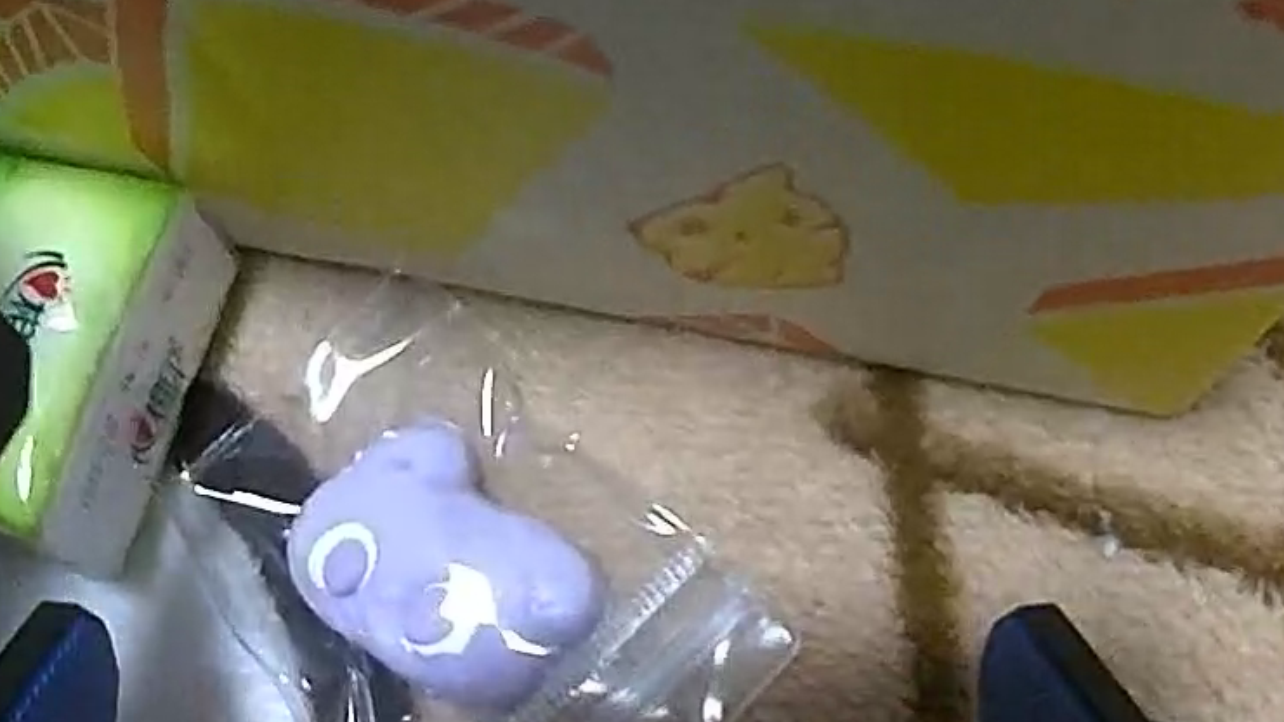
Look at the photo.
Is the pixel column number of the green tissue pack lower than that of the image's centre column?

yes

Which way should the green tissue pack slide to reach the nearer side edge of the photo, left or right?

left

